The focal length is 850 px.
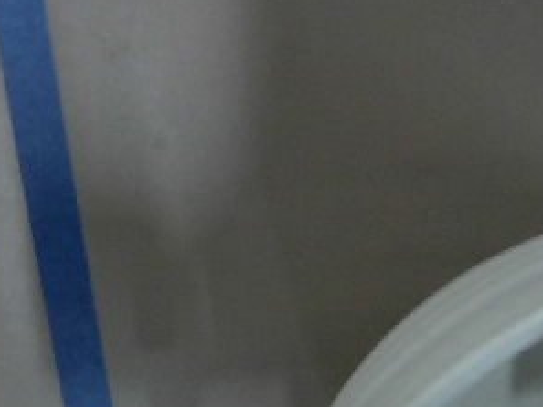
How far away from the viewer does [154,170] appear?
0.169 metres

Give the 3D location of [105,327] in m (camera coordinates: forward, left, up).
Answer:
(0.177, 0.035, -0.026)

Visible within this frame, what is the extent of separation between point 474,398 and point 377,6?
3.30 inches

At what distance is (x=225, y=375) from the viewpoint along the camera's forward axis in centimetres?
18.1

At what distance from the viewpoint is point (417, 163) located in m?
0.171

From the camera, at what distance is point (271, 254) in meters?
0.175

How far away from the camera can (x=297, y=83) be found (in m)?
0.166

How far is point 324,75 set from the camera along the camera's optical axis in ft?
0.543

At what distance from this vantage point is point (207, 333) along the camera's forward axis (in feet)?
0.586

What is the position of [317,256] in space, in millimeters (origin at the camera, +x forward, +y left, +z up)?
(175, -9, -11)

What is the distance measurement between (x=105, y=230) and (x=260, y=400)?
0.164ft

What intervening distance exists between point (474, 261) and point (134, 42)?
83 mm

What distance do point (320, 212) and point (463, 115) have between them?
0.035 meters

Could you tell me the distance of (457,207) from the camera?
0.174 metres

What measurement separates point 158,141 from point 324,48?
0.038 m

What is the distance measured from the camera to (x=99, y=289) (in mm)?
175

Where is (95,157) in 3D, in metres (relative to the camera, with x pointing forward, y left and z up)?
(0.168, 0.035, 0.009)

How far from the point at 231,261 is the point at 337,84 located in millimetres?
42
